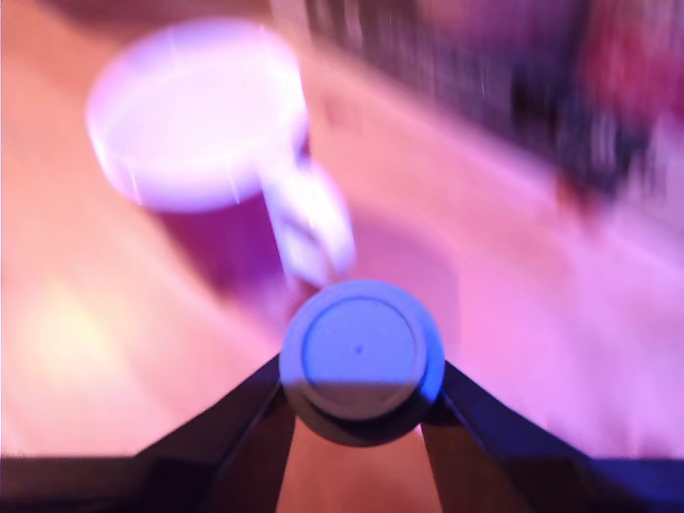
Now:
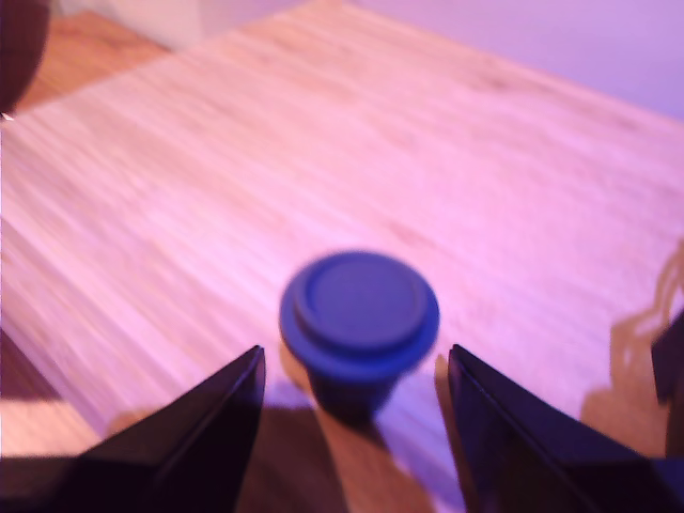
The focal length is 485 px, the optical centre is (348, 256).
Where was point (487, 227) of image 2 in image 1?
out of view
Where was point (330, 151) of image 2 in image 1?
out of view
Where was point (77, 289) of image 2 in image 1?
out of view
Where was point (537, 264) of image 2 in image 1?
out of view
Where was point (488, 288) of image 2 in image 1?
out of view
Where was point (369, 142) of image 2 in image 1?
out of view
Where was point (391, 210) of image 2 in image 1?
out of view
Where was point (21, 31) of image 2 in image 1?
out of view
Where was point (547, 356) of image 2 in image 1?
out of view
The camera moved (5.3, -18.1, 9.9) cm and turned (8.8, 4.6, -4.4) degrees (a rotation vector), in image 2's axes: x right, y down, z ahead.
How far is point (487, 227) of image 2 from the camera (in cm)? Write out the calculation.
Same point in image 1: out of view, so can't triangulate
Estimated depth ≈ 19.2 cm
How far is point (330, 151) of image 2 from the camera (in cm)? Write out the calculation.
Same point in image 1: out of view, so can't triangulate
Estimated depth ≈ 22.3 cm
